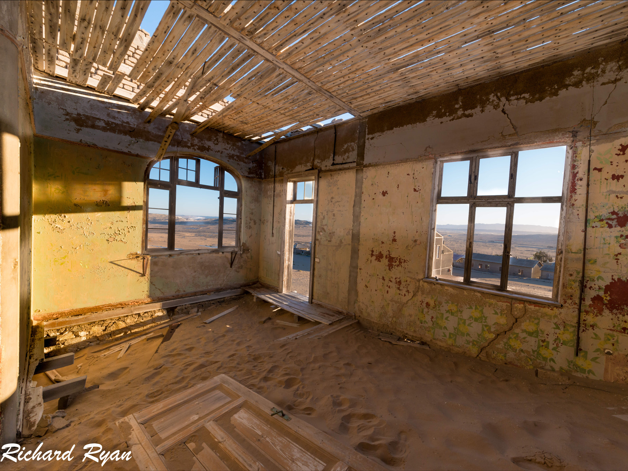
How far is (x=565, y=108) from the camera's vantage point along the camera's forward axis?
281cm

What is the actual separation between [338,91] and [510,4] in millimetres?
2060

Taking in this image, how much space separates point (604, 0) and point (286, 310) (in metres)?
5.80

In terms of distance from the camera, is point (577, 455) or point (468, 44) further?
point (468, 44)

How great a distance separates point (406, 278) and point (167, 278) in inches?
183

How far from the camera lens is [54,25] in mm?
2826

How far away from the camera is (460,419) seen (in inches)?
92.3

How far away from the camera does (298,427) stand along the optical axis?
7.14 feet

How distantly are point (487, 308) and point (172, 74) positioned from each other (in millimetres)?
5257

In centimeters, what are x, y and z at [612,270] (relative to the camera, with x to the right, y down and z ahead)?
(315, 37, 258)

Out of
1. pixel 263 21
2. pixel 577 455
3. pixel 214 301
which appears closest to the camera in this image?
pixel 577 455

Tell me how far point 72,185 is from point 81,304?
198cm

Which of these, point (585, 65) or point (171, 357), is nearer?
point (585, 65)

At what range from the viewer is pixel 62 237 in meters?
4.27

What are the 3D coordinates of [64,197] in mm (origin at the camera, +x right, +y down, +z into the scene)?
(-3940, -607, 4235)

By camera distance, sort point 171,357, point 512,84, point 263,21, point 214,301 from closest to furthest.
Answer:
point 263,21
point 512,84
point 171,357
point 214,301

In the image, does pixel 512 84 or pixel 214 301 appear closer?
pixel 512 84

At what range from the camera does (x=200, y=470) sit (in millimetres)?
1823

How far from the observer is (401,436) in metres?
2.17

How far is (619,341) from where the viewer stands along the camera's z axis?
2.55 metres

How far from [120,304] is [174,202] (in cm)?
211

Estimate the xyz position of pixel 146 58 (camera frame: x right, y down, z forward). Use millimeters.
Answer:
(-2025, -2154, 3210)

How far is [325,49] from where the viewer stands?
9.26ft
